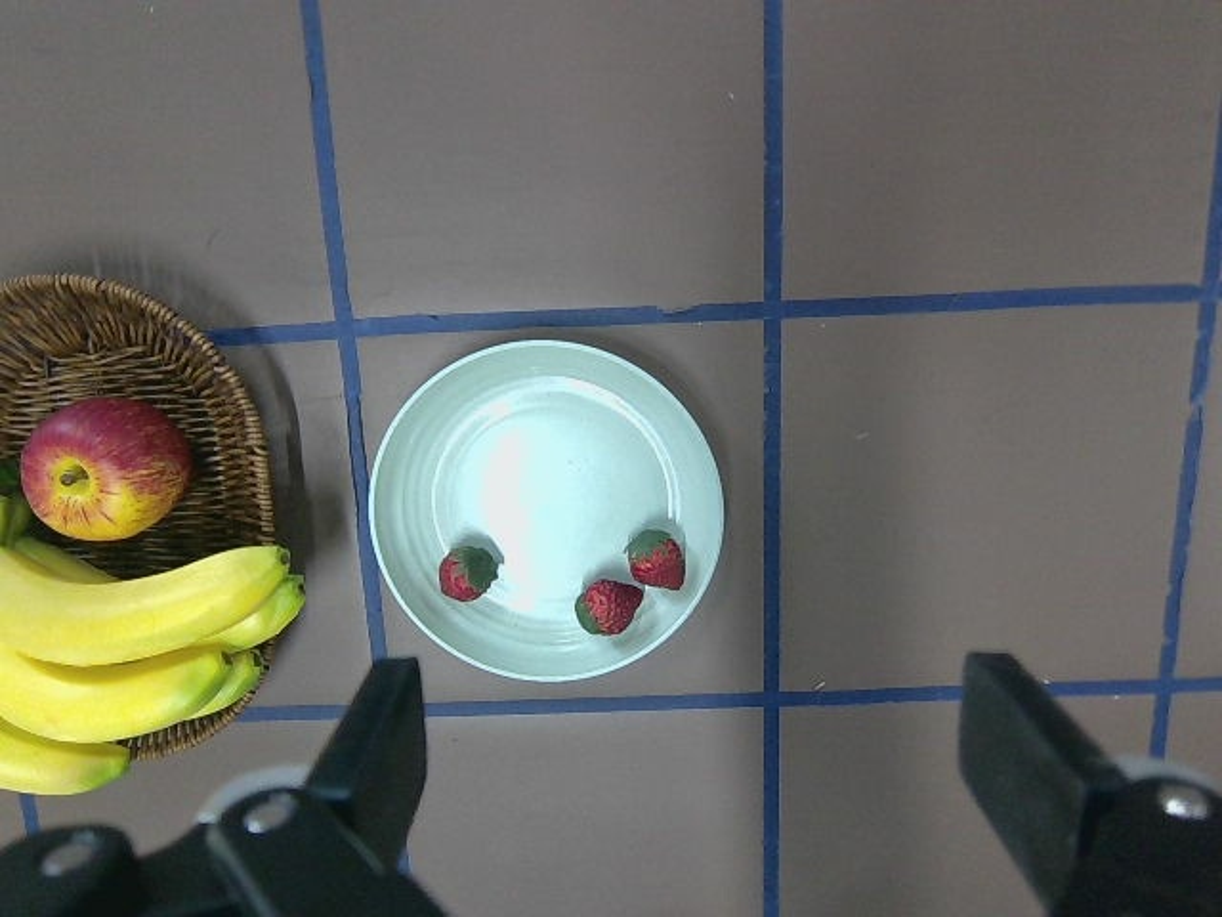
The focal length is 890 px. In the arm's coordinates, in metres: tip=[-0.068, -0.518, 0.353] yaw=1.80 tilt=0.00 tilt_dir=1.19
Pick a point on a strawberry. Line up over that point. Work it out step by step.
Strawberry: pixel (608, 602)
Going straight down, the gripper lands at: (660, 401)
Error right in the image ≈ -0.030 m
Error up in the image ≈ -0.113 m
Image right, in the arm's axes = (cos(yaw), sin(yaw)) = (cos(1.80), sin(1.80)) = (-0.227, 0.974)
Image up, in the arm's axes = (-sin(yaw), cos(yaw)) = (-0.974, -0.227)
Move = error right · image right + error up · image up = -0.030 · (-0.227, 0.974) + (-0.113) · (-0.974, -0.227) = (0.117, -0.004) m
New position = tip + move = (-0.068, -0.518) + (0.117, -0.004) = (0.049, -0.522) m
Distance to move = √(0.117² + (-0.004)²) = 0.117 m
Lined up before the move (within 0.02 m)? 0.117 ≥ 0.02, so no
